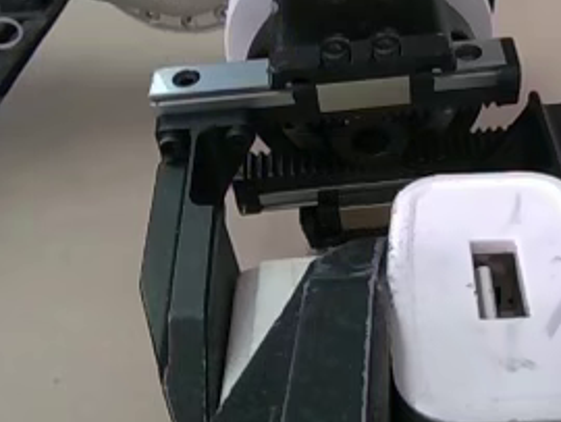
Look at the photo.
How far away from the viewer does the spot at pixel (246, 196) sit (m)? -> 0.179 m.
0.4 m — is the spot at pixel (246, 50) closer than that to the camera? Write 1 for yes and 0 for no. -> 1
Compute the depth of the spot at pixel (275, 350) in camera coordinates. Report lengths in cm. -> 7.2 cm.
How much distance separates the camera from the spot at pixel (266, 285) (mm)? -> 153 mm.
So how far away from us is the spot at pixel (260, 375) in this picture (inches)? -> 2.7 in.
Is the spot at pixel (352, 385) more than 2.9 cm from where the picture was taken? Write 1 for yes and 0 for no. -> 1
